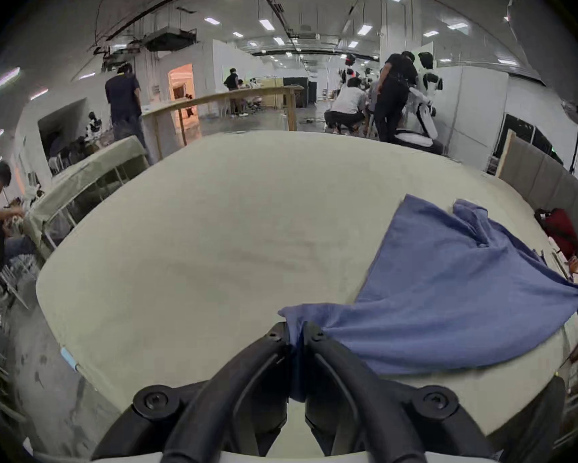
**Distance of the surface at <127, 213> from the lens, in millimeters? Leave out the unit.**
392

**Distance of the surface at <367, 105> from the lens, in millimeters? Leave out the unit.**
2402

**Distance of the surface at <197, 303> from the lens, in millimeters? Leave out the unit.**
205

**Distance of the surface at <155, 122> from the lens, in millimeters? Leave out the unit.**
1633

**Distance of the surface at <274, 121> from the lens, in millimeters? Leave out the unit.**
4253

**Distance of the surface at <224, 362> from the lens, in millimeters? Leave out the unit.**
152

